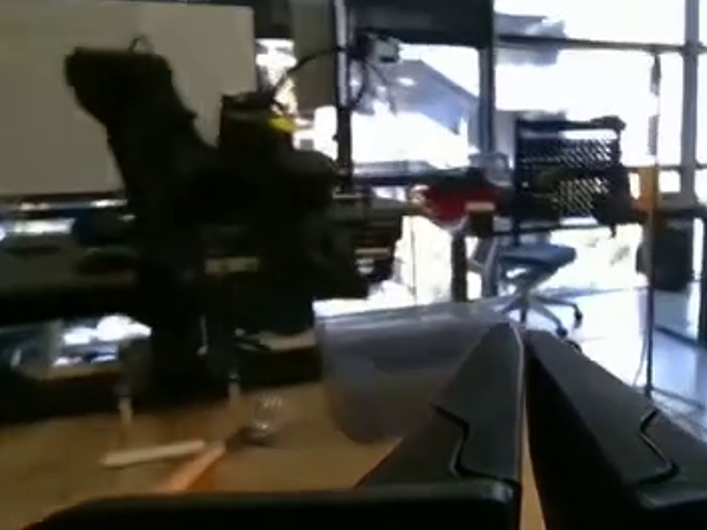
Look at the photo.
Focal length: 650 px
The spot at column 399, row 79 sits three hundred seventy-nine centimetres from the camera.
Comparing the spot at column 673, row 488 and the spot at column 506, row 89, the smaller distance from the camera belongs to the spot at column 673, row 488.
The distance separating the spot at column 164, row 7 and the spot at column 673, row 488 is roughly three hundred thirty centimetres.
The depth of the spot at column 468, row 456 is six centimetres.
